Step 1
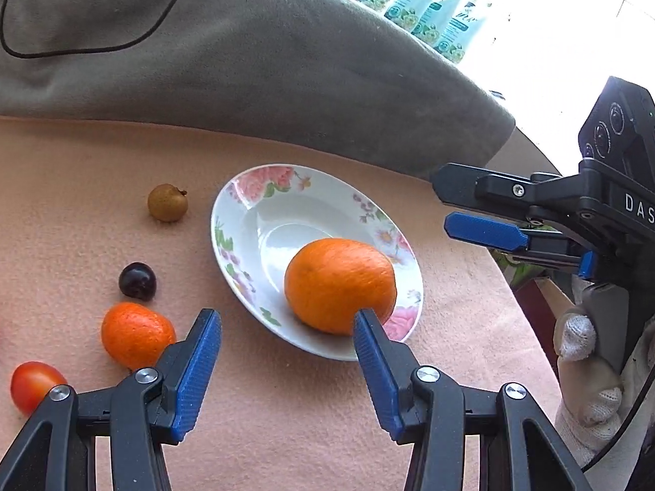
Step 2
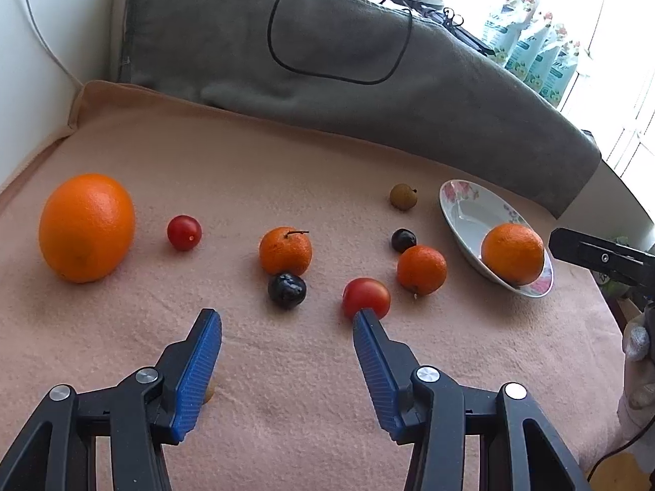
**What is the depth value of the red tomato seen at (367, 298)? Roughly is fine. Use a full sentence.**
The depth at the red tomato seen at (367, 298) is 19 centimetres.

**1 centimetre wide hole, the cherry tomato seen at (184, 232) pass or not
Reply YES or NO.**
NO

